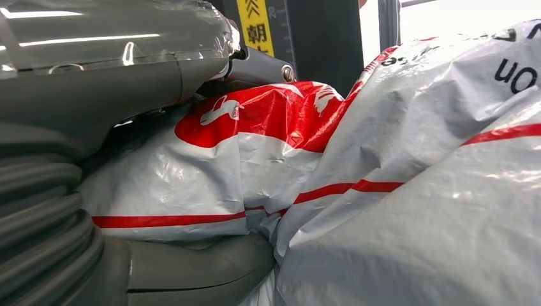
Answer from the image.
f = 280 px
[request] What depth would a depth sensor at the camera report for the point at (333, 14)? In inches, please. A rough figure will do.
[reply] It's roughly 7 inches from the lens.
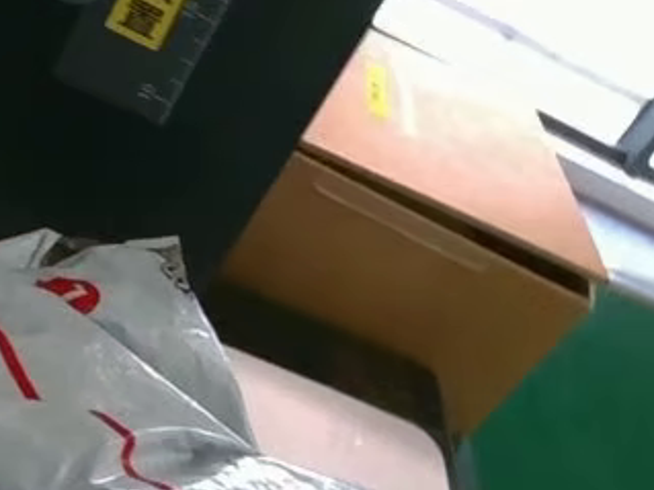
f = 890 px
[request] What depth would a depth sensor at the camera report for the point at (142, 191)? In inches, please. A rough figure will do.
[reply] It's roughly 14 inches from the lens.
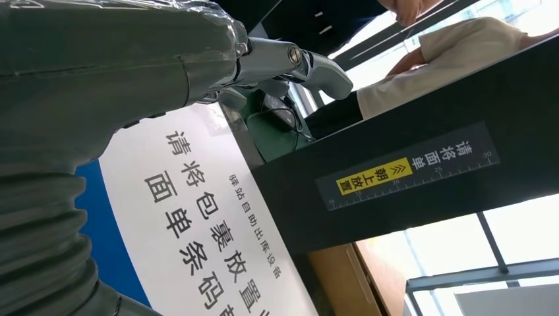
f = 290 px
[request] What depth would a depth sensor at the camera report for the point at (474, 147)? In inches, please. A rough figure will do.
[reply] It's roughly 12 inches from the lens.
